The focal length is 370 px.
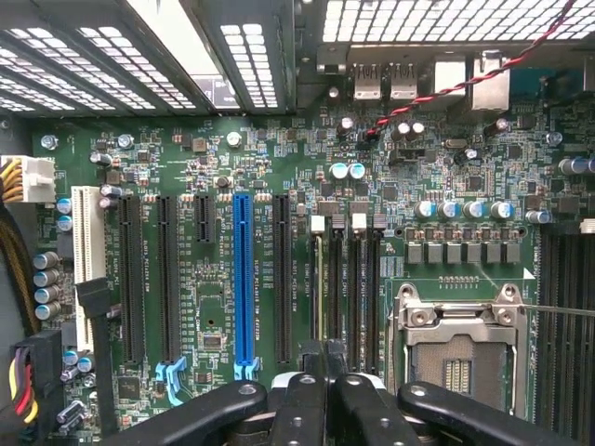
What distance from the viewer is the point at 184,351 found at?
0.203 m

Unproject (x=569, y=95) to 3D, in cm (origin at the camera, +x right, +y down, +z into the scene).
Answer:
(13.5, -6.5, 17.8)

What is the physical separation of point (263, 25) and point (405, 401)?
10.8 cm

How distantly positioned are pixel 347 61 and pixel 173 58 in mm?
84

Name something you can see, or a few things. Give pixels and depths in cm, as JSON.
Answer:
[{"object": "empty processor socket", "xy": [456, 338], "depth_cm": 19.7}, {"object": "ram", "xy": [320, 280], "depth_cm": 19.5}]

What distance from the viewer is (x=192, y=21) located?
0.323 ft

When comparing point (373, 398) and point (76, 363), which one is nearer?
point (373, 398)

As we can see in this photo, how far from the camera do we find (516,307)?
19.5cm

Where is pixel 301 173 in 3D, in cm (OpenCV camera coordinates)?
(0.3, -2.9, 19.7)

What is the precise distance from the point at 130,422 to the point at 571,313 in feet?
0.822

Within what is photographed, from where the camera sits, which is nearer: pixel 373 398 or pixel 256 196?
pixel 373 398

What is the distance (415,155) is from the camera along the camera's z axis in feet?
0.611

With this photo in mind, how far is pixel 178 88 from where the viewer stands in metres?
0.154

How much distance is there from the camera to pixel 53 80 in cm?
14.2

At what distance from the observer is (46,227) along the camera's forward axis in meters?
0.200

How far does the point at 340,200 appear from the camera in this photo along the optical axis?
197 millimetres

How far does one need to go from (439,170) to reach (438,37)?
6.8cm

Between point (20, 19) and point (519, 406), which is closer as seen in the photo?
point (20, 19)
